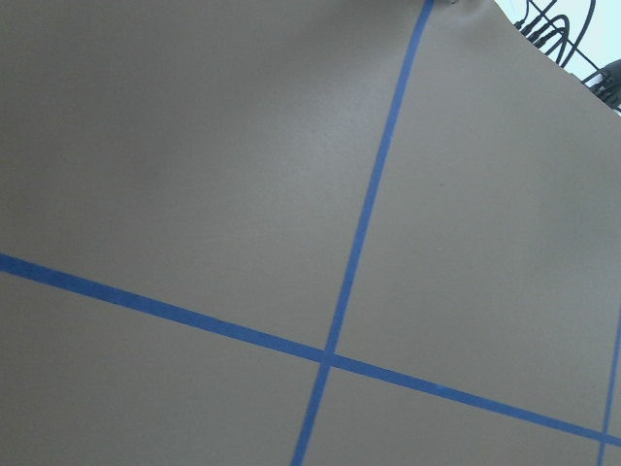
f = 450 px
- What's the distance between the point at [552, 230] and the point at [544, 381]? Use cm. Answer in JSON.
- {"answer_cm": 16.4}
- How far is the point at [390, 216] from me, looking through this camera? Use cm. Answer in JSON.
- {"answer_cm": 40.4}
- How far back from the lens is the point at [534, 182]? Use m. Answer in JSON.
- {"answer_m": 0.496}
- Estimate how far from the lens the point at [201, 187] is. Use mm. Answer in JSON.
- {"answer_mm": 327}
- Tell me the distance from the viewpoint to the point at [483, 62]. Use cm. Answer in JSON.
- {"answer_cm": 47.3}
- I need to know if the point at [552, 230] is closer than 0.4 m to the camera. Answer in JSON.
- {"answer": false}
